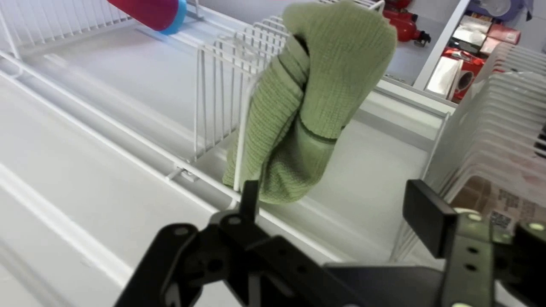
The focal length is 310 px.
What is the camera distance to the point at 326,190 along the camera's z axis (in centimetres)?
31.0

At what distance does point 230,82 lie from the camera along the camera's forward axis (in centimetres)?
29.5

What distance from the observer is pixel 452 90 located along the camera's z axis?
55.8 centimetres

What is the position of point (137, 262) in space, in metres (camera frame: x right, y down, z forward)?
(-0.105, 0.081, 0.238)

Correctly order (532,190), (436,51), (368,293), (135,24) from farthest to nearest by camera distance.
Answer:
(436,51)
(135,24)
(532,190)
(368,293)

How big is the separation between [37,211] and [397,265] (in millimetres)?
284

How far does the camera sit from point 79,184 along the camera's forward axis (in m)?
0.281

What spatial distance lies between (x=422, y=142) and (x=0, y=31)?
56.2 centimetres

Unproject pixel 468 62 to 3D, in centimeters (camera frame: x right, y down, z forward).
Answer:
(40.2, -19.5, 65.3)

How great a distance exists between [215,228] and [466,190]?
0.580 ft

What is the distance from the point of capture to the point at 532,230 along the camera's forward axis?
10.9 cm

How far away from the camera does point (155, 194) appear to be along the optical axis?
0.282 metres

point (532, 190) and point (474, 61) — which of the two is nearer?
point (532, 190)

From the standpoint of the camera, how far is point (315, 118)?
0.201 metres

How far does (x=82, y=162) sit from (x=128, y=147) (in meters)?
0.042

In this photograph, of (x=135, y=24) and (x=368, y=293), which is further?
(x=135, y=24)

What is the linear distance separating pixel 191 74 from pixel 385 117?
0.882 ft

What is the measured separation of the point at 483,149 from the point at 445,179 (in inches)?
1.38

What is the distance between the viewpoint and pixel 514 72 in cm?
26.6

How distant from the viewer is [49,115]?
0.338 metres

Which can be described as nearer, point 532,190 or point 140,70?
point 532,190

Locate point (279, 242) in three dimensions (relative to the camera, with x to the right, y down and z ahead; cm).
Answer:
(0.1, 2.7, 9.7)

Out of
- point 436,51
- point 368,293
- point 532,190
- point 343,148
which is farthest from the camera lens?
point 436,51
